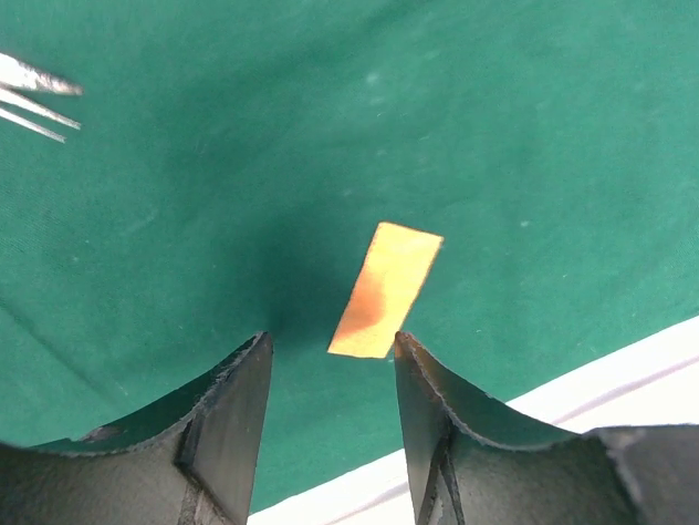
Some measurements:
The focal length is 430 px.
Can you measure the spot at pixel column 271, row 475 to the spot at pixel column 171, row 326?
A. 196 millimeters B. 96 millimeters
B.
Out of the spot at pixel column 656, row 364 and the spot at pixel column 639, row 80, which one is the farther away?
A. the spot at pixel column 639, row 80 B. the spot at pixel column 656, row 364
B.
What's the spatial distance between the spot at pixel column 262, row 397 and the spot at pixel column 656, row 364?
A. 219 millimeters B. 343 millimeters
A.
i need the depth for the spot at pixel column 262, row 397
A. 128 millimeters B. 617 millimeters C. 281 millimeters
A.
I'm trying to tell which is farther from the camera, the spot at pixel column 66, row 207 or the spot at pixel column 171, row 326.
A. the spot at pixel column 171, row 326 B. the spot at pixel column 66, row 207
A.
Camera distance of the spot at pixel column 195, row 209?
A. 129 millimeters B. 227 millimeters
A.
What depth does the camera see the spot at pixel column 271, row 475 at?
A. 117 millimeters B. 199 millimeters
B.
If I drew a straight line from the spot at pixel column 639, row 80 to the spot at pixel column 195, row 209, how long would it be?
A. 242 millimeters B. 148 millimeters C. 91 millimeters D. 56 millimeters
B.
